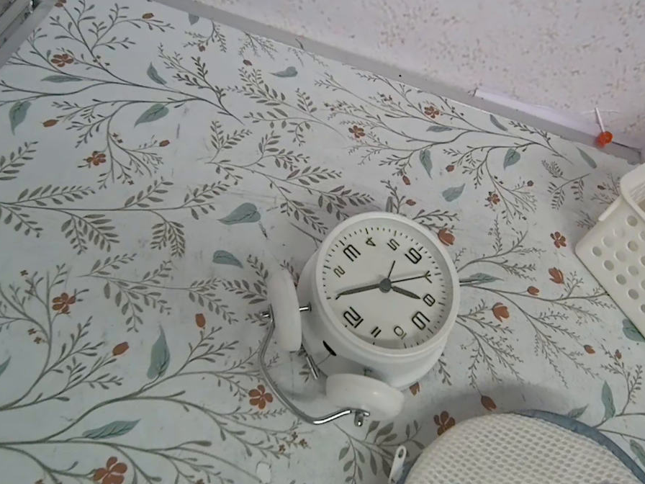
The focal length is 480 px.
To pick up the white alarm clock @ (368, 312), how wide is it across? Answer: Probably around 11.7 cm.
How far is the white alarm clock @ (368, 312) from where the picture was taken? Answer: About 31.2 cm from the camera.
